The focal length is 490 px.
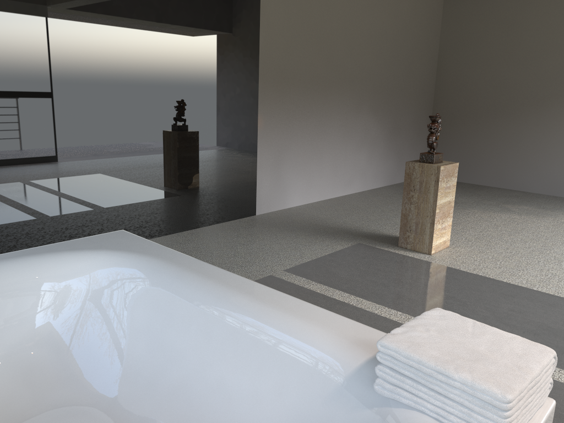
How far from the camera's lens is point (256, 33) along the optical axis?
4414 millimetres

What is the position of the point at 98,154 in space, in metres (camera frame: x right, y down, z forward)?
(-1.31, -0.37, 3.51)

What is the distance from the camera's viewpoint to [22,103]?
10.1 feet

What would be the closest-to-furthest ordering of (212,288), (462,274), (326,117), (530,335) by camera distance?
(212,288) → (530,335) → (462,274) → (326,117)

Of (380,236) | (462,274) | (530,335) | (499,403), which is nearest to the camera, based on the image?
(499,403)

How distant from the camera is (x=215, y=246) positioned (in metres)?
3.83

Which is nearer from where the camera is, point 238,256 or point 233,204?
point 238,256

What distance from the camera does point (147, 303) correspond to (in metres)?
1.94

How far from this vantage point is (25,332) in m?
1.91

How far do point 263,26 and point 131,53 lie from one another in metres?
1.40

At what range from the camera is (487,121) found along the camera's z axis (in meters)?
6.76

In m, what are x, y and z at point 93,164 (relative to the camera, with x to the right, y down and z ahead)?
(-1.34, -0.30, 3.49)

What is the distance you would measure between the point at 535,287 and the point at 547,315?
46 centimetres

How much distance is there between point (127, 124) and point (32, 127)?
2.23ft

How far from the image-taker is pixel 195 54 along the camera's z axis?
396cm

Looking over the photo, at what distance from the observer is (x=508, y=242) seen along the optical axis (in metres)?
4.19

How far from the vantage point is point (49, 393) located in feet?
6.06

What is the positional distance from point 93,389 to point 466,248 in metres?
3.10

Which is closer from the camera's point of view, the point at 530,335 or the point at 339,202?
the point at 530,335

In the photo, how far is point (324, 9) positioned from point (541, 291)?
344 cm

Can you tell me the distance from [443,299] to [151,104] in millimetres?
2524

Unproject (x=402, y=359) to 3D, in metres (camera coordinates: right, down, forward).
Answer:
(0.27, 0.35, 1.11)

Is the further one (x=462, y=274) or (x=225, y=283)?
(x=462, y=274)
